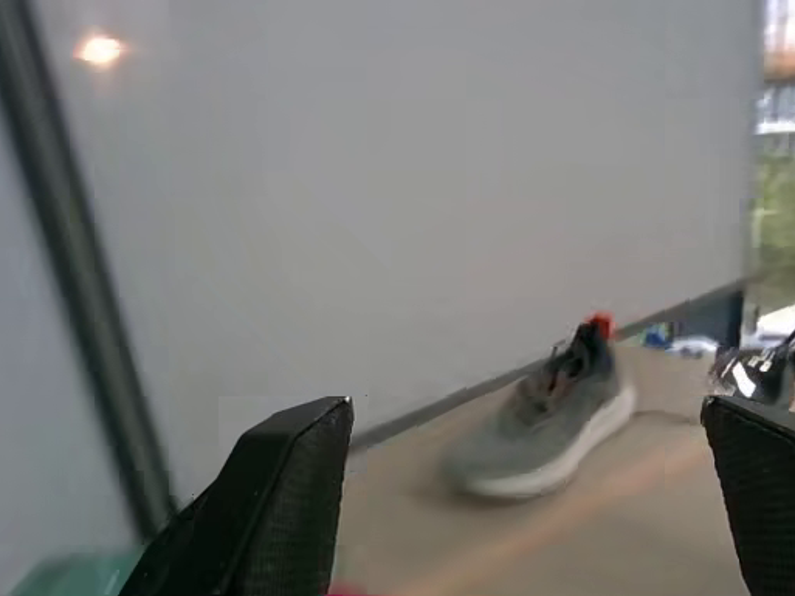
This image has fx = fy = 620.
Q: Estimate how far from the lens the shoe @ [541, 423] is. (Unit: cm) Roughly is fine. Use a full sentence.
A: The camera is separated from the shoe @ [541, 423] by 60 cm.
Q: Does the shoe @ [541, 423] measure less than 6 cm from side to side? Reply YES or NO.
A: NO
